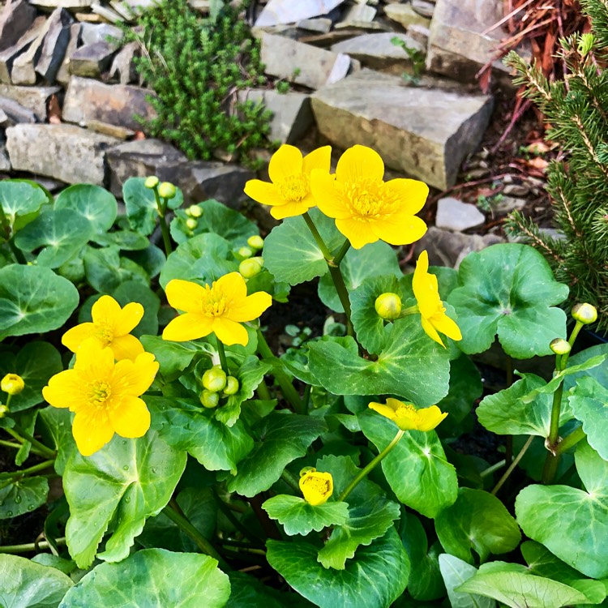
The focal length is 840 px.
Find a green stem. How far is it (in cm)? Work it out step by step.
Position in the image: (280, 374)
Edge pixels: (258, 330), (301, 413)
Size in pixels = sqrt((301 - 258)^2 + (413 - 330)^2) = 93 px
Physical size: about 3.9 cm
Distance from the camera = focal length * physical size / size in pixels = 840 * 3.9 / 93 = 35.2 cm
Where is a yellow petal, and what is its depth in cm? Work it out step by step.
Position in the image: (398, 228)
Edge pixels: (370, 227), (426, 229)
Size in pixels = sqrt((426 - 370)^2 + (229 - 227)^2) = 56 px
Physical size: about 2.0 cm
Distance from the camera = focal length * physical size / size in pixels = 840 * 2.0 / 56 = 30.0 cm
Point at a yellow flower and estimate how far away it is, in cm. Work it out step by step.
Position in the image: (370, 200)
Edge pixels: (314, 170), (426, 230)
Size in pixels = sqrt((426 - 314)^2 + (230 - 170)^2) = 127 px
Physical size: about 4.4 cm
Distance from the camera = focal length * physical size / size in pixels = 840 * 4.4 / 127 = 29.1 cm
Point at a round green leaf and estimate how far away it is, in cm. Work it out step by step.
Position in the image: (117, 494)
Edge pixels: (70, 554), (162, 442)
Size in pixels = sqrt((162 - 70)^2 + (554 - 442)^2) = 145 px
Physical size: about 5.4 cm
Distance from the camera = focal length * physical size / size in pixels = 840 * 5.4 / 145 = 31.3 cm
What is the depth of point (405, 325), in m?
0.320
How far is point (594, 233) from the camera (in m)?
0.379
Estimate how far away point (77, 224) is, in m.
0.438
